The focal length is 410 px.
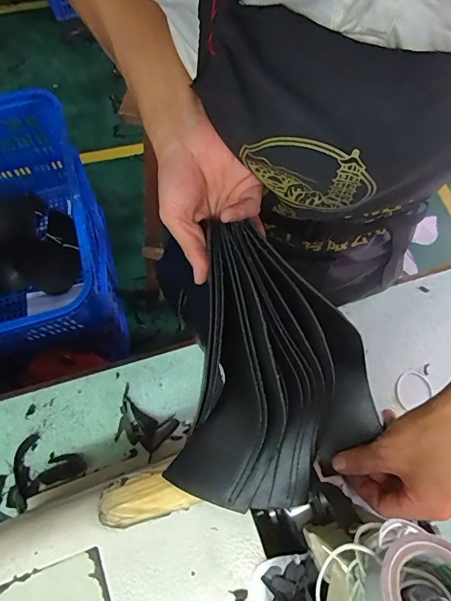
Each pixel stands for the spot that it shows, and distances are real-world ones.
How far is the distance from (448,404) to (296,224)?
0.661 ft

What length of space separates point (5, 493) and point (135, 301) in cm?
88.8

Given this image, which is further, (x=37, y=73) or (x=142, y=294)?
(x=37, y=73)

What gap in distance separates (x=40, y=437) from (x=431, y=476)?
0.432 meters

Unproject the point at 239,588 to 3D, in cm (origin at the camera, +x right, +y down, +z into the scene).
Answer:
(1.2, 23.8, 34.0)

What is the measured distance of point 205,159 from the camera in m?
0.338

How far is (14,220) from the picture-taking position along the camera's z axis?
4.252 ft

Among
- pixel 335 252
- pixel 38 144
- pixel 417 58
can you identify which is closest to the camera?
pixel 417 58

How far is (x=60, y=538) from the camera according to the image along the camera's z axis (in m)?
0.348

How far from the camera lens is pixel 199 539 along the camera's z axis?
0.351m

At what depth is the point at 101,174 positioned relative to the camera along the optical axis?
1462 millimetres

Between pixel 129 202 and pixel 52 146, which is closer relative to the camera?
pixel 52 146

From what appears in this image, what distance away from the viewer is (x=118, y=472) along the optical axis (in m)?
0.488

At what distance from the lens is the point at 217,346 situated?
0.306 m

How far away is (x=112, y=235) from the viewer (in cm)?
138.1

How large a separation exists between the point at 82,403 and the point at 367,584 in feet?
1.364

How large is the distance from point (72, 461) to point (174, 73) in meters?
0.438

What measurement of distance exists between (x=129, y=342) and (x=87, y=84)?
1.024 metres

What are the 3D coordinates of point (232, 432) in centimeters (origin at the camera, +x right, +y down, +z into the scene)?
(0.6, 11.6, 36.1)

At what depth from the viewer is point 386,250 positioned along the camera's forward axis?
18.53 inches

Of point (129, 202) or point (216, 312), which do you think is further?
point (129, 202)

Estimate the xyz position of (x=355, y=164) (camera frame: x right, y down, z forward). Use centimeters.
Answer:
(9.2, -9.6, 29.2)

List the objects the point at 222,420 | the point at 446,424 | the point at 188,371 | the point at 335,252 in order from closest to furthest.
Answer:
the point at 446,424 < the point at 222,420 < the point at 335,252 < the point at 188,371
